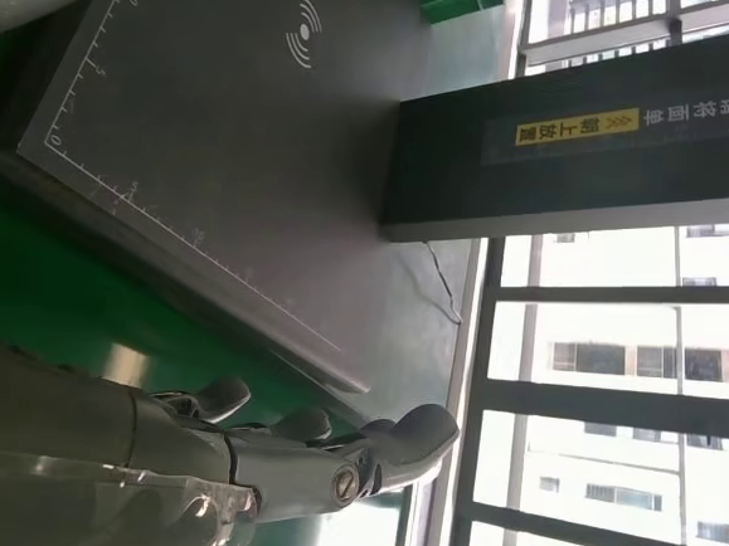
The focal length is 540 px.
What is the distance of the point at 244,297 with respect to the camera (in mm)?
336

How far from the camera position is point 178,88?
28.8 centimetres

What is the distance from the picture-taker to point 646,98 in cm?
46.3

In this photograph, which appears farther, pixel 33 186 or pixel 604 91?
pixel 604 91

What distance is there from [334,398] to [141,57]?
332 millimetres

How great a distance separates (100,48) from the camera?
24.0cm

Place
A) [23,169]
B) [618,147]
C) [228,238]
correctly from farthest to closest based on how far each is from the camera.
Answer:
[618,147]
[228,238]
[23,169]

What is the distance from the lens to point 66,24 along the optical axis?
0.228 meters

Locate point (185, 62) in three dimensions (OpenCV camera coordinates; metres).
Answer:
(-0.100, -0.117, 0.294)

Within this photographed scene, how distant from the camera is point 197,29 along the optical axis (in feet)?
0.997

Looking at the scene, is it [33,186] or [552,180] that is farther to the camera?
[552,180]

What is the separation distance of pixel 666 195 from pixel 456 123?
198 mm

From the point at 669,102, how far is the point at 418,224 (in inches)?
8.58

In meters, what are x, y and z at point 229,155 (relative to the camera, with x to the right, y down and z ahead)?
(-0.083, -0.072, 0.327)

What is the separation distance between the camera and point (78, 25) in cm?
22.9

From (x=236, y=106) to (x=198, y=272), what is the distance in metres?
0.111

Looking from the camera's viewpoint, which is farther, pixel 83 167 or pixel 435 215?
pixel 435 215

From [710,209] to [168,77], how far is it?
379 mm

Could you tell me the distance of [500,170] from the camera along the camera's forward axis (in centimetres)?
49.5

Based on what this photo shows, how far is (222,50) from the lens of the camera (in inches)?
12.75

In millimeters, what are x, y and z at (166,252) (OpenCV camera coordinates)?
(-103, -11, 273)

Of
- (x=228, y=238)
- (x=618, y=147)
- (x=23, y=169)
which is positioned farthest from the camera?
(x=618, y=147)

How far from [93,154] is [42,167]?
0.091ft
